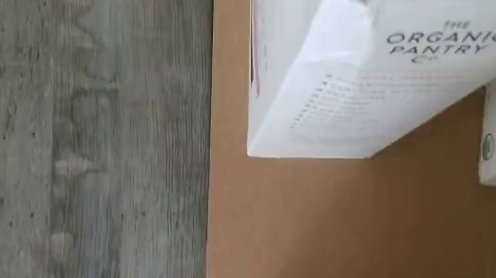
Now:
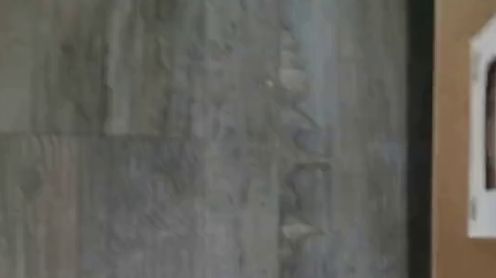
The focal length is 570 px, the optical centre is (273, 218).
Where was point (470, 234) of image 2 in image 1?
[249, 153]
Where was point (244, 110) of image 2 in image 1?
[13, 23]
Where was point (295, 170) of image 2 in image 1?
[75, 95]
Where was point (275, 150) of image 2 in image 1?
[49, 70]
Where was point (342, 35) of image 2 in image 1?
out of view
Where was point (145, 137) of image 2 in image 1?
out of view
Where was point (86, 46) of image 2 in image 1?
out of view
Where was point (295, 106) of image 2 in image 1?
[77, 21]
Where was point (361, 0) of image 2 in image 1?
out of view
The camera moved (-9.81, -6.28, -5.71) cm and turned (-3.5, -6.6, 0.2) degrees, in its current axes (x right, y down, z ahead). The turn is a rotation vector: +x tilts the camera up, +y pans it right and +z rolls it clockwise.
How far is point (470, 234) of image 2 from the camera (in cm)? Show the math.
In image 1: (249, 153)
Lens distortion: small
With the camera's turn undone = (249, 153) rotated by (3.5, 6.6, -0.2) degrees = (315, 117)
Shift in x = 315 − 470 = -155 px
Pixels from centre = 315 − 273 = 42 px
Depth = (focal length × move right − pixels from centre × move ahead) / shift = (570 × (-9.81) − 42 × (-5.71)) / (-155) = (-5591.7 − (-239.82)) / (-155) = -5351.88 / (-155) = 34.5 cm
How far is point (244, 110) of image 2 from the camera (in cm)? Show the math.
In image 1: (13, 23)
Lens distortion: small
With the camera's turn undone = (13, 23) rotated by (3.5, 6.6, -0.2) degrees = (83, -6)
Shift in x = 83 − 244 = -161 px
Pixels from centre = 83 − 273 = -190 px
Depth = (focal length × move right − pixels from centre × move ahead) / shift = (570 × (-9.81) − (-190) × (-5.71)) / (-161) = (-5591.7 − 1084.9) / (-161) = -6676.6 / (-161) = 41.5 cm
